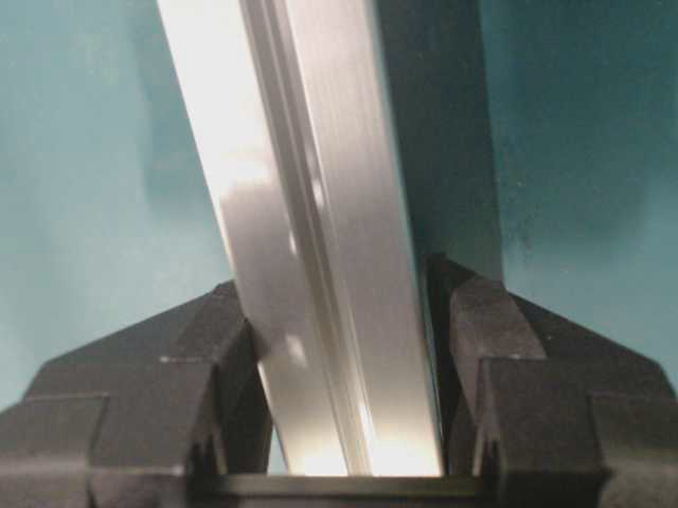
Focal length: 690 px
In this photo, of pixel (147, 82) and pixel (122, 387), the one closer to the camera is pixel (122, 387).
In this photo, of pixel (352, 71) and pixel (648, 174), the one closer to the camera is pixel (352, 71).
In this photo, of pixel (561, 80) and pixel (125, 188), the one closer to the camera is pixel (561, 80).
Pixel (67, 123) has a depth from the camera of 0.163 meters.
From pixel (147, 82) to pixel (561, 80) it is 0.091 meters.
